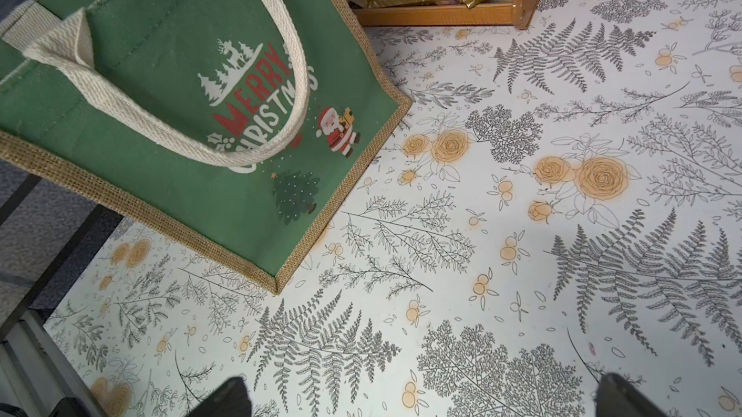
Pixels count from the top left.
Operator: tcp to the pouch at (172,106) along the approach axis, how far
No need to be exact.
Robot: about 7in
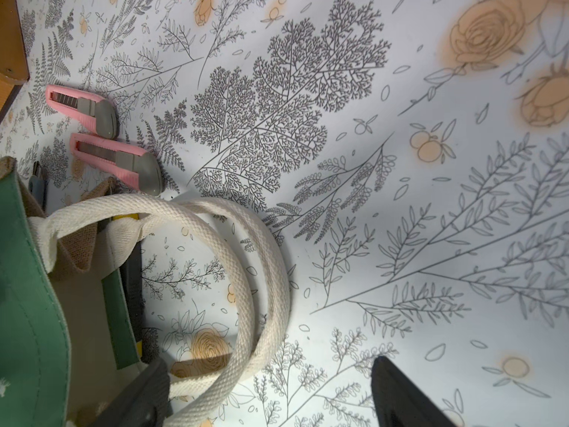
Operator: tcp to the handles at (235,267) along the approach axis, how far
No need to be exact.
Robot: about 3in
